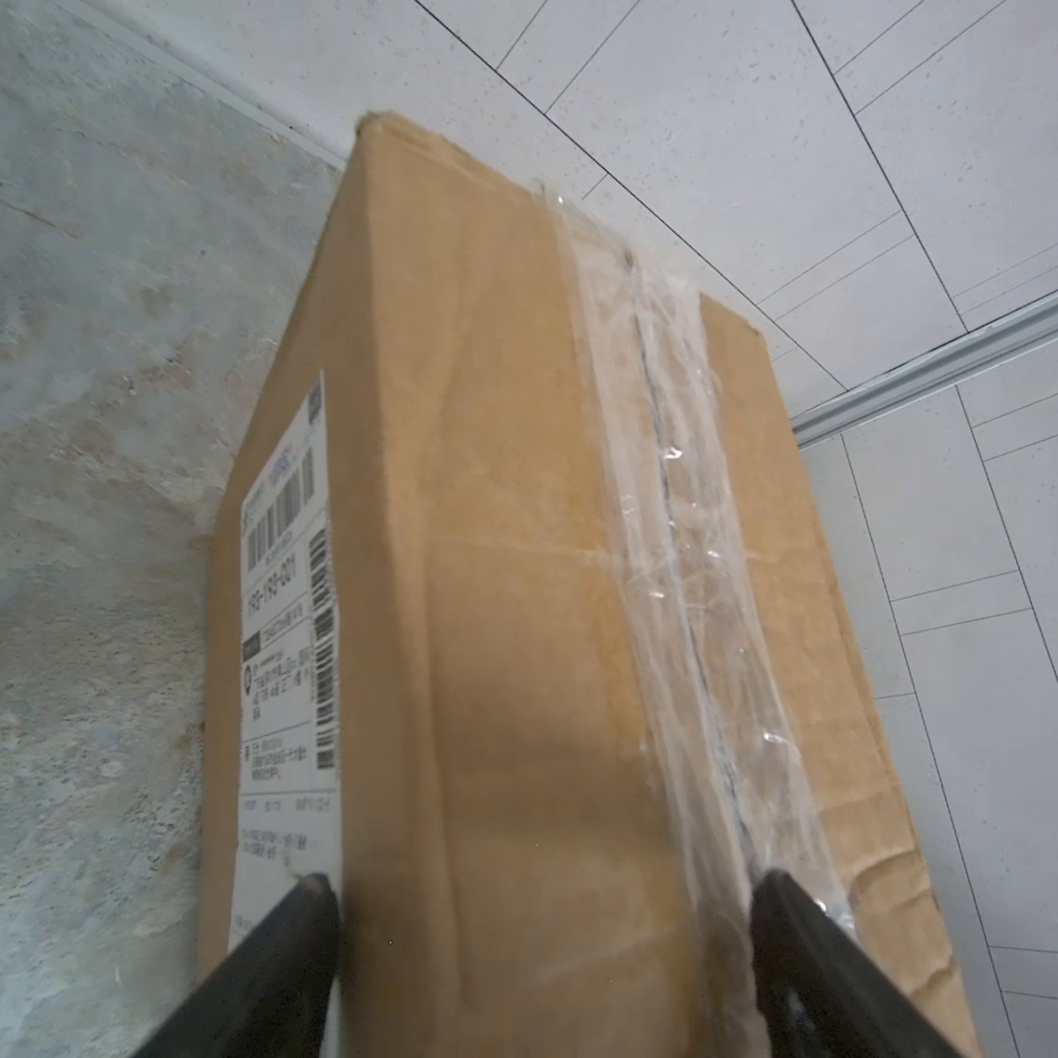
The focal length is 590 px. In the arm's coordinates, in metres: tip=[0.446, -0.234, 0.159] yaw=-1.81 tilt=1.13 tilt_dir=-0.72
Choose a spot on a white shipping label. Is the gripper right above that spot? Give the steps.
White shipping label: pixel (286, 791)
Where the gripper would land: (538, 906)
Offset right in the picture ≈ -0.024 m
Offset up in the picture ≈ 0.019 m
Picture right, in the arm's axes = (cos(yaw), sin(yaw)) = (cos(-1.81), sin(-1.81)) = (-0.237, -0.972)
Picture up, in the arm's axes = (-sin(yaw), cos(yaw)) = (0.972, -0.237)
Move = offset right × picture right + offset up × picture up = -0.024 × (-0.237, -0.972) + 0.019 × (0.972, -0.237) = (0.024, 0.019) m
Goal = tip + move = (0.446, -0.234) + (0.024, 0.019) = (0.470, -0.215) m
Distance to move = √(0.024² + 0.019²) = 0.031 m
Lined up (within 0.02 m)? 0.031 ≥ 0.02, so no
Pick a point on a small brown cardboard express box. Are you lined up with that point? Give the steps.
Small brown cardboard express box: pixel (433, 755)
Where the gripper would land: (538, 906)
Offset right in the picture ≈ -0.026 m
Offset up in the picture ≈ 0.018 m
Picture right, in the arm's axes = (cos(yaw), sin(yaw)) = (cos(-1.81), sin(-1.81)) = (-0.237, -0.972)
Picture up, in the arm's axes = (-sin(yaw), cos(yaw)) = (0.972, -0.237)
Move = offset right × picture right + offset up × picture up = -0.026 × (-0.237, -0.972) + 0.018 × (0.972, -0.237) = (0.024, 0.021) m
Goal = tip + move = (0.446, -0.234) + (0.024, 0.021) = (0.470, -0.213) m
Distance to move = √(0.024² + 0.021²) = 0.032 m
Lined up (within 0.02 m)? 0.032 ≥ 0.02, so no
